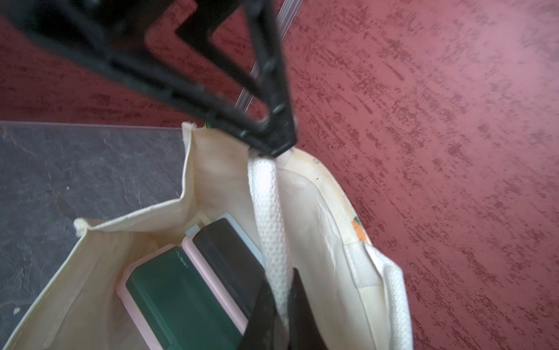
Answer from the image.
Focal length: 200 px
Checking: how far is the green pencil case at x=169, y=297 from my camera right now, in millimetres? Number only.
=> 225
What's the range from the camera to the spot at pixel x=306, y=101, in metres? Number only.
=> 0.601
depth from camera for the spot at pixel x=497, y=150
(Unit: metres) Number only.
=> 0.349
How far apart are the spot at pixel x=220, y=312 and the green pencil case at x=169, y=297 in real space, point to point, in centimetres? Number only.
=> 6.4
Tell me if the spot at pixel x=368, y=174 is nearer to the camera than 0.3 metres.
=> No
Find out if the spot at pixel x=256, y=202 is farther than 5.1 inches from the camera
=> No
